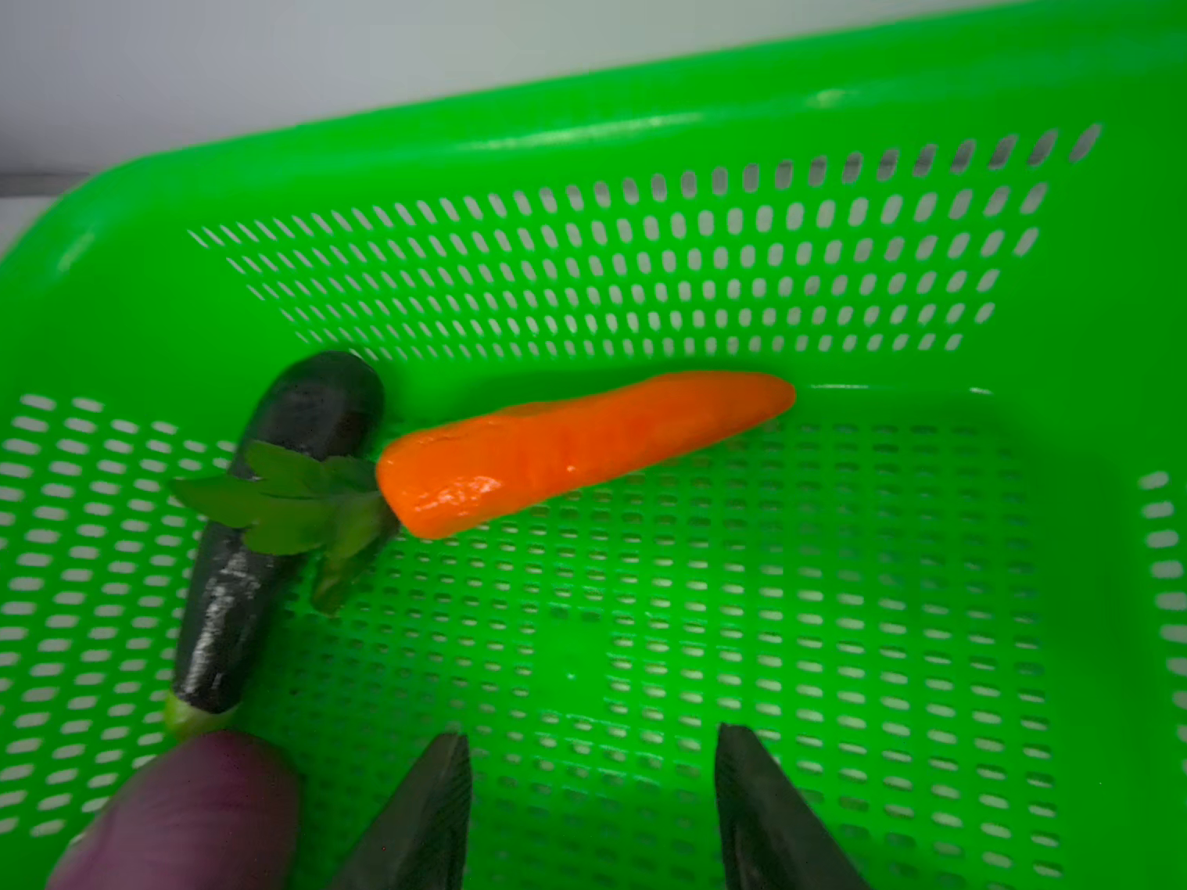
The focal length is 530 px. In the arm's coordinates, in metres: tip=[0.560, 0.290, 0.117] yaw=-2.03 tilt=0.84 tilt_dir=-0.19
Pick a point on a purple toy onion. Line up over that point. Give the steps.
Purple toy onion: pixel (181, 858)
Where the gripper would land: (654, 706)
Gap right in the image ≈ -0.120 m
Gap up in the image ≈ -0.033 m
Image right, in the arm's axes = (cos(yaw), sin(yaw)) = (cos(-2.03), sin(-2.03)) = (-0.443, -0.896)
Image up, in the arm's axes = (-sin(yaw), cos(yaw)) = (0.896, -0.443)
Move = gap right · image right + gap up · image up = -0.120 · (-0.443, -0.896) + (-0.033) · (0.896, -0.443) = (0.024, 0.122) m
Goal = tip + move = (0.560, 0.290) + (0.024, 0.122) = (0.584, 0.412) m
Length of the move = √(0.024² + 0.122²) = 0.124 m
Lined up before moving (within 0.02 m)? 0.124 ≥ 0.02, so no
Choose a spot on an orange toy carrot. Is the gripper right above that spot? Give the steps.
Orange toy carrot: pixel (462, 474)
Where the gripper would land: (654, 706)
Gap right in the image ≈ -0.055 m
Gap up in the image ≈ 0.068 m
Image right, in the arm's axes = (cos(yaw), sin(yaw)) = (cos(-2.03), sin(-2.03)) = (-0.443, -0.896)
Image up, in the arm's axes = (-sin(yaw), cos(yaw)) = (0.896, -0.443)
Move = gap right · image right + gap up · image up = -0.055 · (-0.443, -0.896) + 0.068 · (0.896, -0.443) = (0.085, 0.019) m
Goal = tip + move = (0.560, 0.290) + (0.085, 0.019) = (0.645, 0.309) m
Length of the move = √(0.085² + 0.019²) = 0.087 m
Lined up (within 0.02 m)? 0.087 ≥ 0.02, so no
